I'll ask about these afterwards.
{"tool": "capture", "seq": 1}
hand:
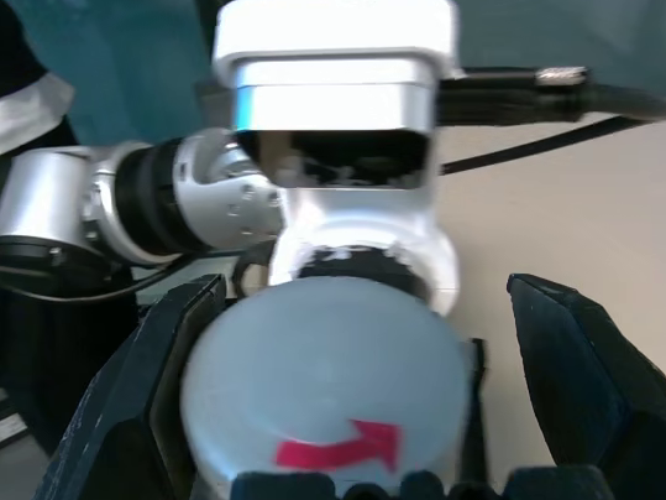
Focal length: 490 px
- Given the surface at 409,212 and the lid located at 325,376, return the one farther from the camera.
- the surface at 409,212
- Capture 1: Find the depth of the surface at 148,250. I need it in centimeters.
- Roughly 25.0 centimeters from the viewpoint.
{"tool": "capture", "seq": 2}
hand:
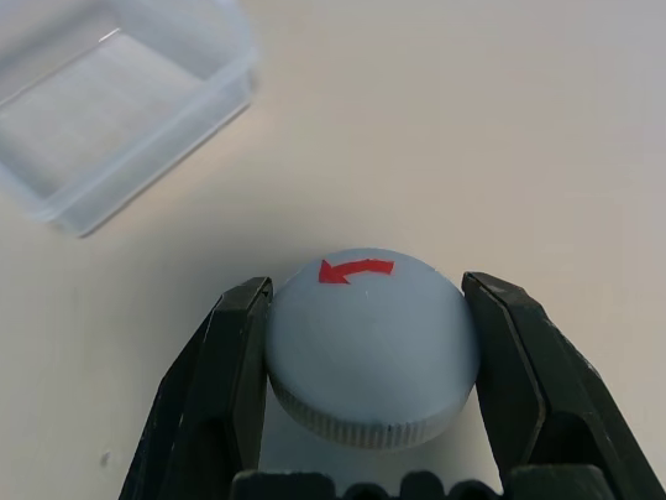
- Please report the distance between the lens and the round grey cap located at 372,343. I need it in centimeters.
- Approximately 10.6 centimeters.
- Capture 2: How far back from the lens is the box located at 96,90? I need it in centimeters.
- It's roughly 22.2 centimeters from the lens.
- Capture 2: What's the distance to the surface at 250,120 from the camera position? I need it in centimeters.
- About 20.5 centimeters from the camera.
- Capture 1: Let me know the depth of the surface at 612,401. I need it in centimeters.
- 7.9 centimeters from the camera.
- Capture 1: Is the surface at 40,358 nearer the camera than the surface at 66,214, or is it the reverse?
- That's the surface at 66,214.
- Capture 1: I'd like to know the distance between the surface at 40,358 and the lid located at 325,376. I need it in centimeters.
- Somewhere around 80.2 centimeters.
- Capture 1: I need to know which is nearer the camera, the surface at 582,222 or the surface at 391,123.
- Going with the surface at 391,123.
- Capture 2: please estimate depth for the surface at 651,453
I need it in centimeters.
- 12.9 centimeters.
